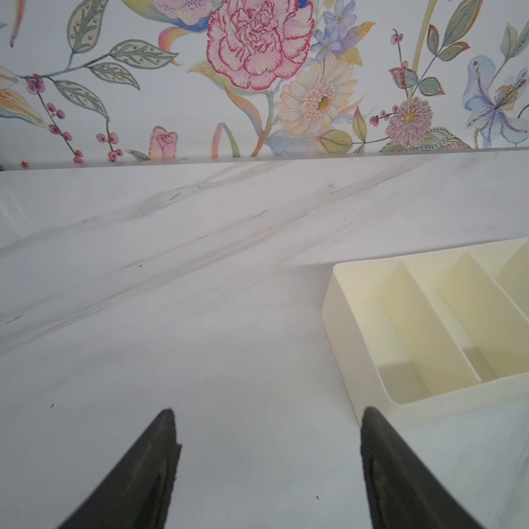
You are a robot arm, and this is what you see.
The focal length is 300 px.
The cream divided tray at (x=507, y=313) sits 26cm from the gripper's fingertips.
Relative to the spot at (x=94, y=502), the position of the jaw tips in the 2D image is higher.
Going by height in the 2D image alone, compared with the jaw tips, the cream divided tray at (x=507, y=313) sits higher.
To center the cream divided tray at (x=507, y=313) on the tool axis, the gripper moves 20cm to the right and 6cm down.
